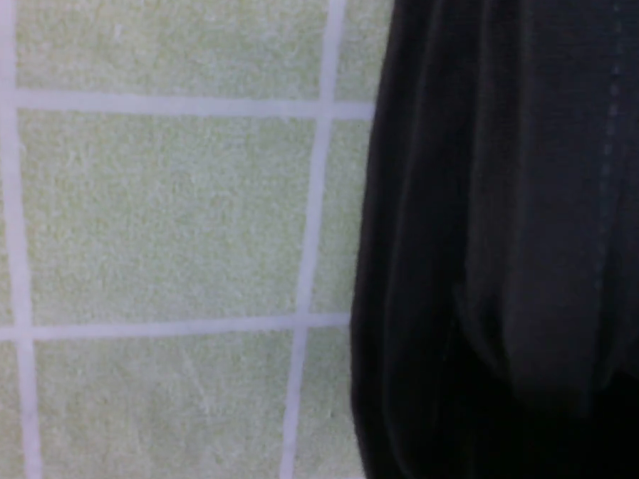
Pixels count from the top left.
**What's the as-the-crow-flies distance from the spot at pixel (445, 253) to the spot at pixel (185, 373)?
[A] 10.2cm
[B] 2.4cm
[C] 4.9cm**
C

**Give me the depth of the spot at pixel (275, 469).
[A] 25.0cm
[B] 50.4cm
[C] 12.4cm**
C

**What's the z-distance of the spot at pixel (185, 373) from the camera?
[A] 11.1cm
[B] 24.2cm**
A

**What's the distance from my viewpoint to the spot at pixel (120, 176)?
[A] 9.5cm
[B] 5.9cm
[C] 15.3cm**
A

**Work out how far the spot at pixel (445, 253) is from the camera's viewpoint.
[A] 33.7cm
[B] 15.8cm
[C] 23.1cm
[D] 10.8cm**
D

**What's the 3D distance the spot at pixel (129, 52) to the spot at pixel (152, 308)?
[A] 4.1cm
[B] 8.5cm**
A

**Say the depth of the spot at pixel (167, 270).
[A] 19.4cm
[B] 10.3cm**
B

